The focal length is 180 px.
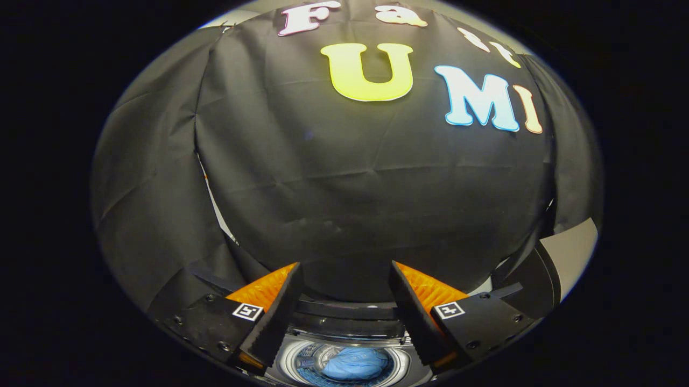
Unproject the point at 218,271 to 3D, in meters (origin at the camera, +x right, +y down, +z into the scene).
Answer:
(-0.481, 0.297, 0.461)

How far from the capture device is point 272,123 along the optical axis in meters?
0.466

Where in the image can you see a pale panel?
[570, 244]

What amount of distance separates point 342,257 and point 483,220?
67.4 cm

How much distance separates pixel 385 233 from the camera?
0.679 m

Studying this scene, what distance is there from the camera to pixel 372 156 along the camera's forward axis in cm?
55.8

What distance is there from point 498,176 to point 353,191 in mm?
625

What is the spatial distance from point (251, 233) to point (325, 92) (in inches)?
24.74

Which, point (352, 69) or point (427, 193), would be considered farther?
point (427, 193)

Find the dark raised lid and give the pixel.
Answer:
(350, 309)

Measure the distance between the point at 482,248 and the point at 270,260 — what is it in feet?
3.423

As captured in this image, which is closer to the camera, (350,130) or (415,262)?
(350,130)

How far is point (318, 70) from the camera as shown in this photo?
1.372 feet

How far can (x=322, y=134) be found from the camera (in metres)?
0.512

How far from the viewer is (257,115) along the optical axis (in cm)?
43.9

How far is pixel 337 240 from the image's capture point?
67.3cm

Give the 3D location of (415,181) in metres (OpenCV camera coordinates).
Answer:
(0.235, -0.079, 0.591)

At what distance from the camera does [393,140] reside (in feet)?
1.757
